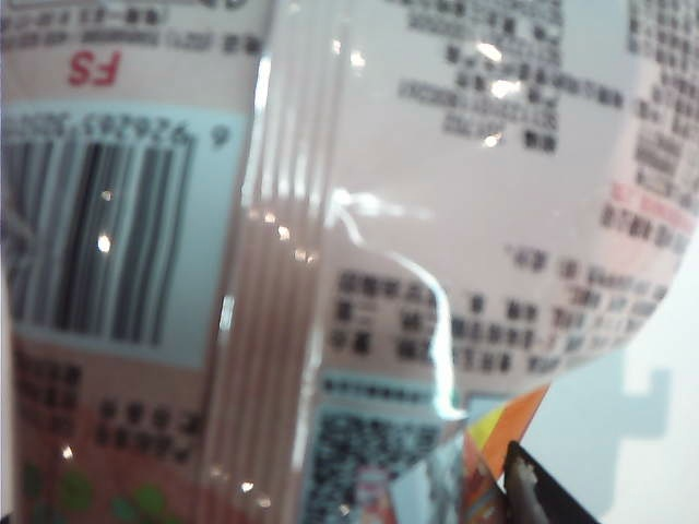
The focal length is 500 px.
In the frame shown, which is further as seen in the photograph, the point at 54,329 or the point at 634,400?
the point at 634,400

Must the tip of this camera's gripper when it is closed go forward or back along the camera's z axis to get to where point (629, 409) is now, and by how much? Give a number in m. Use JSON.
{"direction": "forward", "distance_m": 0.040}

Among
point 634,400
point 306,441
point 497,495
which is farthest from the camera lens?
point 634,400

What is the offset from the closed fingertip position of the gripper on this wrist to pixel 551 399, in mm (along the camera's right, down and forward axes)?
(62, 1, 41)

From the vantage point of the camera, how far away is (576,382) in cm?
13.6

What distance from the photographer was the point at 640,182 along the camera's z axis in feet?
0.190

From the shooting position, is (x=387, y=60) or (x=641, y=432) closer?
(x=387, y=60)

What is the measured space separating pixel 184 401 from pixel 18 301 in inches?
0.86

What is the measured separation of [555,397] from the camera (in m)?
0.137

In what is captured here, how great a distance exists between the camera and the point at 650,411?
0.135 metres

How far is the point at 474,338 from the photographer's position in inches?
2.01

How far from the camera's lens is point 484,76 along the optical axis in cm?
5.1

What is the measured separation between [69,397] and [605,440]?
0.135 m

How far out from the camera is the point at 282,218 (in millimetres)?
48

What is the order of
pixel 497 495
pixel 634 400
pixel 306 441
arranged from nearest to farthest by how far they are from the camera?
pixel 306 441 → pixel 497 495 → pixel 634 400

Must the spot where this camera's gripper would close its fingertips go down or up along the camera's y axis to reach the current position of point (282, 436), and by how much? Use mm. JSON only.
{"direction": "up", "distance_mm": 20}

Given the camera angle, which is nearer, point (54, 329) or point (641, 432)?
point (54, 329)

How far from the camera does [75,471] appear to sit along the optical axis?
50 millimetres

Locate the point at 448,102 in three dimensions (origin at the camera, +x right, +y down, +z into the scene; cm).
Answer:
(0.9, -1.6, 5.0)

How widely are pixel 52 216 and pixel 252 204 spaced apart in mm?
22

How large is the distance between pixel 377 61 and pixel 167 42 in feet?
0.072

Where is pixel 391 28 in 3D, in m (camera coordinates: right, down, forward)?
(0.004, -0.023, 0.050)

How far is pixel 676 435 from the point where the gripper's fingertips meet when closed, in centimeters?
10.4

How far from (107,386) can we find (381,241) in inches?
1.19

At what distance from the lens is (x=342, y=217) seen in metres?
0.048

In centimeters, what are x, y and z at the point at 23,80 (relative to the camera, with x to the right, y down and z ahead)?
(-3.7, -2.0, 5.5)
